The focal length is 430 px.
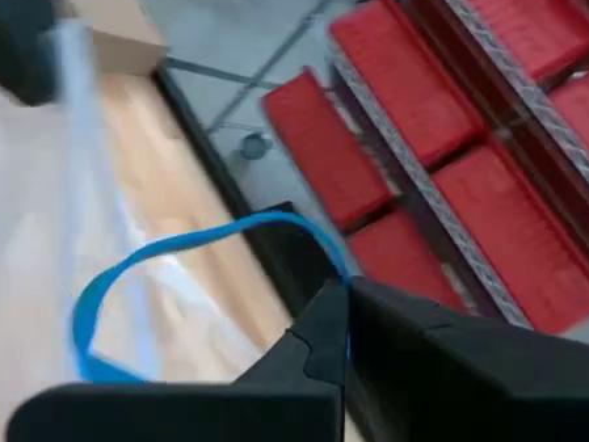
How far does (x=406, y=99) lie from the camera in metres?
1.23

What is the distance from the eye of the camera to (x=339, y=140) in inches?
55.47

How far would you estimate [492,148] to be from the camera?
1.17 meters

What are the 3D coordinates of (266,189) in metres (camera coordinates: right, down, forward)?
(-0.124, -0.144, 1.952)

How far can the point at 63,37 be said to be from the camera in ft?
0.33

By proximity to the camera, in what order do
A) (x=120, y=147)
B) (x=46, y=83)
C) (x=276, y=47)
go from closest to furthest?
1. (x=46, y=83)
2. (x=120, y=147)
3. (x=276, y=47)

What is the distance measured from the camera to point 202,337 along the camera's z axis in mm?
380

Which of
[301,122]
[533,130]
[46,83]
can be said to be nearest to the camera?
[46,83]

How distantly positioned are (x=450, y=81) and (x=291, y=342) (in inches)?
51.40

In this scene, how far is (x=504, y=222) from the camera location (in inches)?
44.02

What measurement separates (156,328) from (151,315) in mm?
12

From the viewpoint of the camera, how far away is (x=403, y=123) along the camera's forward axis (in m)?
1.22

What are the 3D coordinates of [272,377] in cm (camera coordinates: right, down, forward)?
(-0.3, 2.2, 6.0)

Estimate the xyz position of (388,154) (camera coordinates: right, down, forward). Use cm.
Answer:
(29.4, -20.8, 131.2)

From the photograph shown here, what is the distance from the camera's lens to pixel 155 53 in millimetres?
509

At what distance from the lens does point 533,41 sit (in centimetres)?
103.2

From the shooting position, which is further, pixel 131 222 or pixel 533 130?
pixel 533 130

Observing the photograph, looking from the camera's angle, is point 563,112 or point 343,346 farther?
point 563,112

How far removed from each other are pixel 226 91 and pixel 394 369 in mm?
2291

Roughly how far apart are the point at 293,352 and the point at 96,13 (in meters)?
0.50

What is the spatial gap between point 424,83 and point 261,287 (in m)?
0.99

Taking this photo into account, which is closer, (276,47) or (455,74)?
(455,74)

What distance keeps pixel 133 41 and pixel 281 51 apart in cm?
98.4
